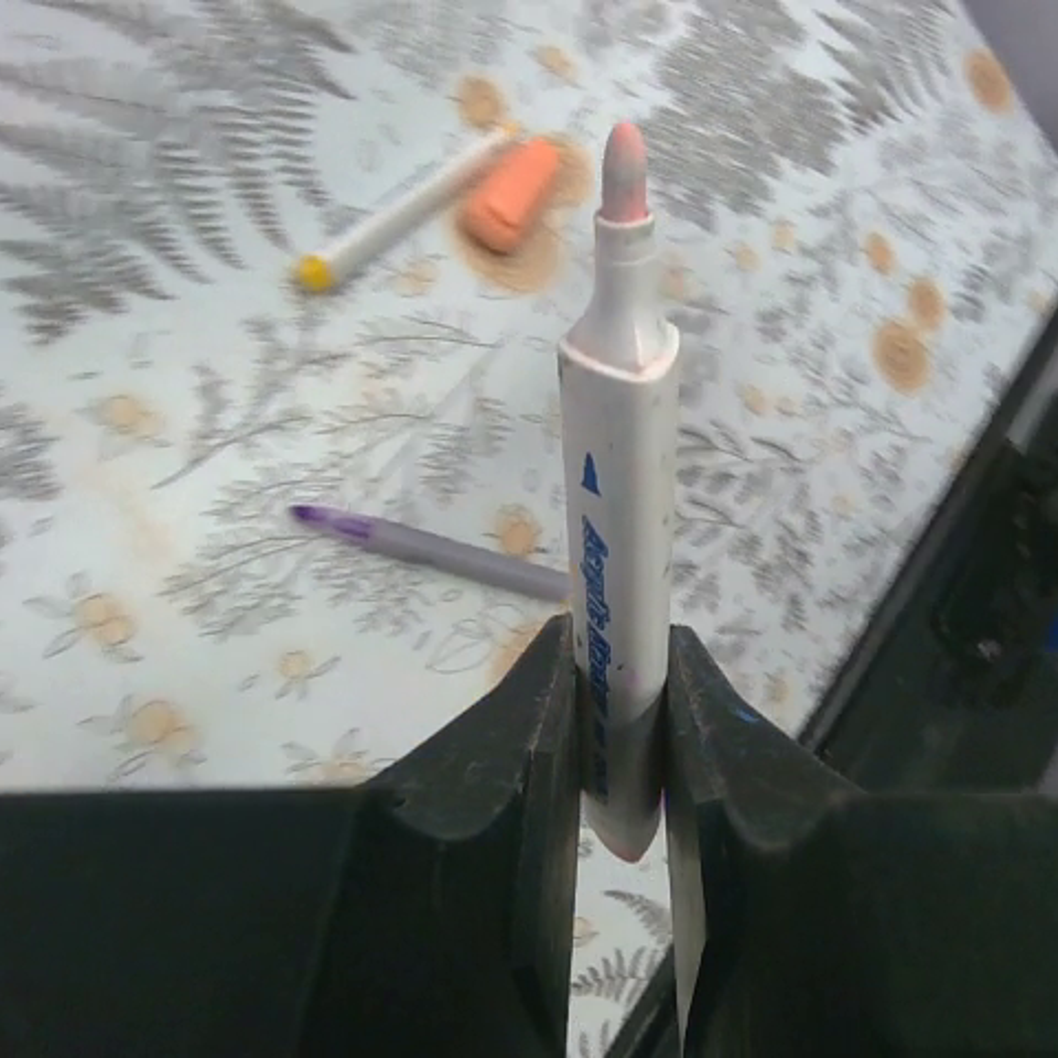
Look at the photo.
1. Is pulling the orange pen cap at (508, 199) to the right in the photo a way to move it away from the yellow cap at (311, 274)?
yes
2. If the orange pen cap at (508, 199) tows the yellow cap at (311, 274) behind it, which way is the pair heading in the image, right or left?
right
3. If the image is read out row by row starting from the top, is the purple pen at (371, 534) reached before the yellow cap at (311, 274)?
no
